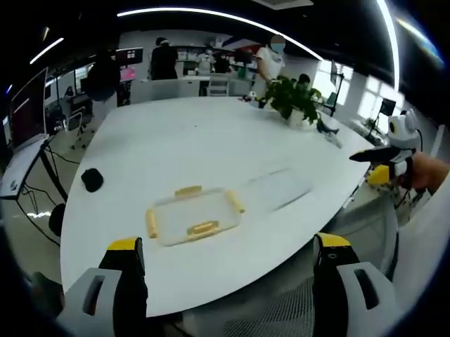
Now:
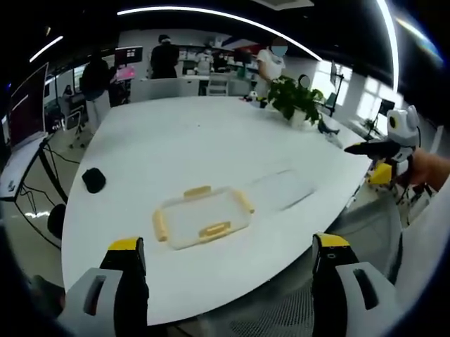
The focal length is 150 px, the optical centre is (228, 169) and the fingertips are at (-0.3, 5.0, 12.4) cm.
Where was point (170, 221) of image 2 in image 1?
[160, 219]
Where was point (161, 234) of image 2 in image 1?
[152, 231]
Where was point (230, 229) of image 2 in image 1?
[218, 228]
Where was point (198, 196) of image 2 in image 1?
[189, 195]
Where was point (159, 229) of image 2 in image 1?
[151, 227]
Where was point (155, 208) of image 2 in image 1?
[148, 206]
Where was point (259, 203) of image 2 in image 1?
[253, 203]
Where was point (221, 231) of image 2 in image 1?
[208, 229]
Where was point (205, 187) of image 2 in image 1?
[196, 186]
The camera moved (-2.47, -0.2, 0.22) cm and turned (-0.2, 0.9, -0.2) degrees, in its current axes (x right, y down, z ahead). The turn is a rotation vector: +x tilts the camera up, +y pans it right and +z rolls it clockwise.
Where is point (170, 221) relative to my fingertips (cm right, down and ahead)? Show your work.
Match in image 1: (160, 219)
Lens distortion: too large to triangulate
Depth ≈ 27.0 cm
Right of the camera ≈ -11.7 cm
Down from the camera ≈ 10.5 cm
Offset = (right, down, depth) - fingertips = (-11.7, 10.5, 27.0) - (-0.3, 5.0, 12.4) = (-11.4, 5.5, 14.6) cm
If I closed now, would that point be between the fingertips? no
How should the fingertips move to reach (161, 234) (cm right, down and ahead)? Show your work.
Match in image 1: (152, 231)
Lens distortion: too large to triangulate
Depth ≈ 23.5 cm
Right of the camera ≈ -12.3 cm
Down from the camera ≈ 11.9 cm
Offset = (right, down, depth) - fingertips = (-12.3, 11.9, 23.5) - (-0.3, 5.0, 12.4) = (-12.0, 6.9, 11.1) cm
If I closed now, would that point be between the fingertips? no
